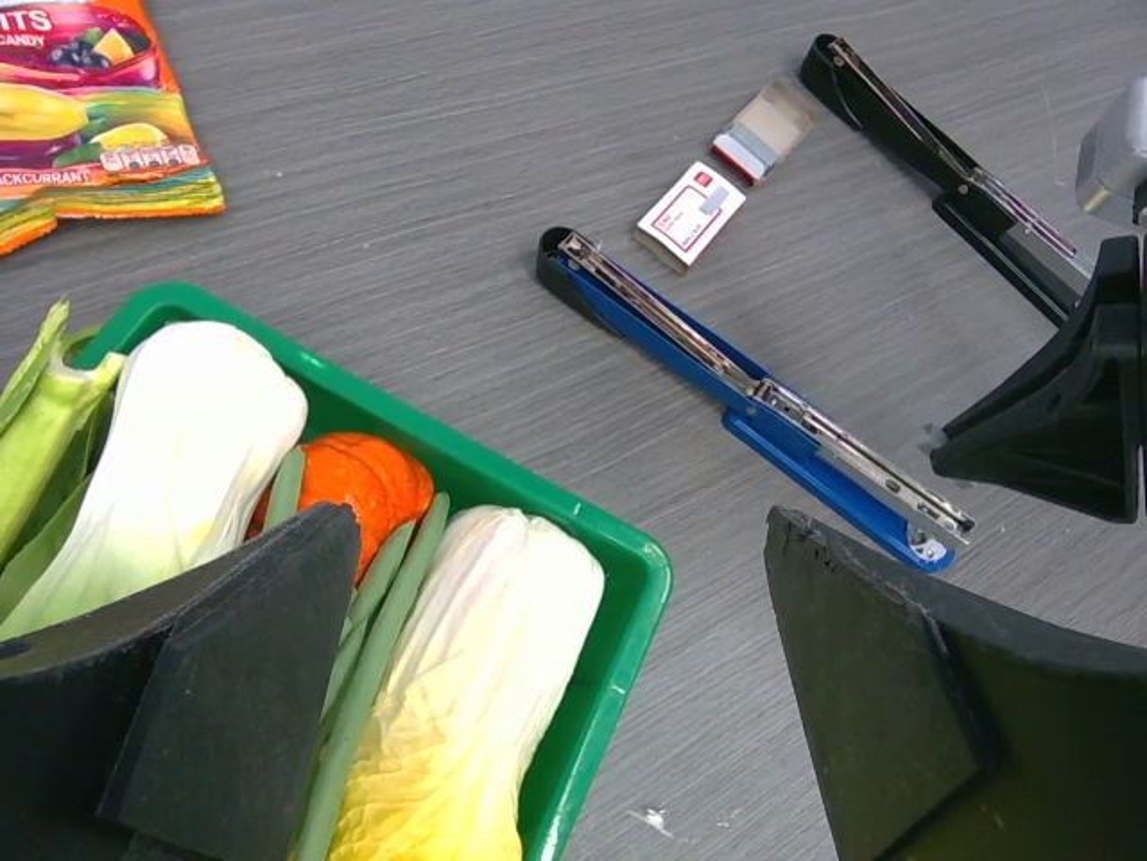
distance from camera to the little red-and-white box (cm)? Leave out the unit.
41.8
distance from camera to the green basket (cm)? Leave out the unit.
28.8
Can you tell whether the little red-and-white box is broader than 7 centimetres?
no
